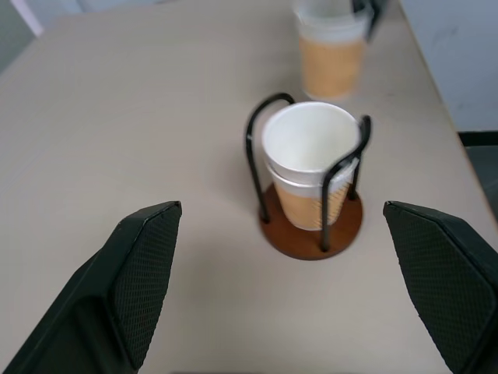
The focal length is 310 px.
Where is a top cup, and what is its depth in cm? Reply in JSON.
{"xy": [308, 135], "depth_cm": 25.5}
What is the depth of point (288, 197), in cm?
25.1
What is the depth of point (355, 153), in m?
0.205
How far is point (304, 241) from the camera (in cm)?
28.5
